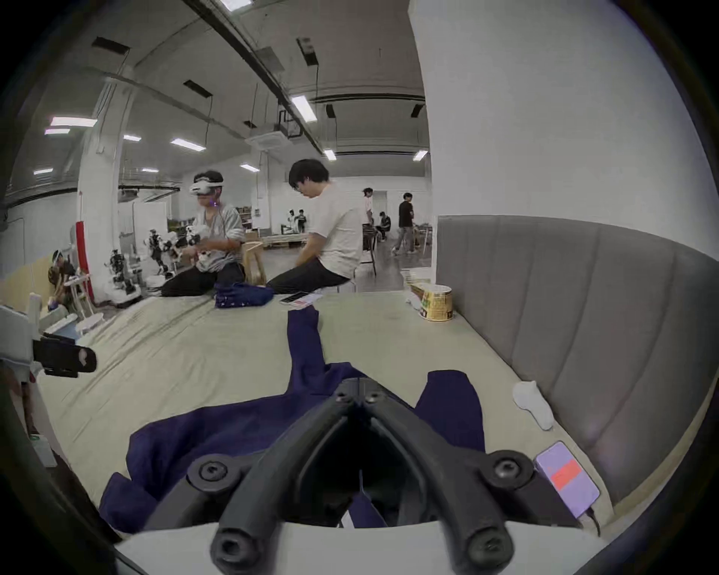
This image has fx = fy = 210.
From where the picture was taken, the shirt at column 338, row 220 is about 111.1 centimetres away.
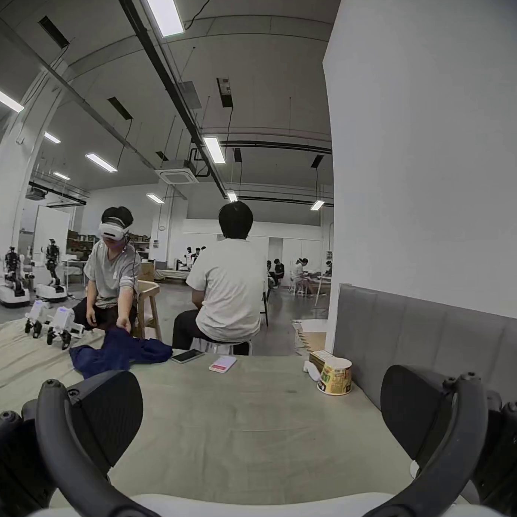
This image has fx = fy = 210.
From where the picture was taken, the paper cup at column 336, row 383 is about 64.2 centimetres away.
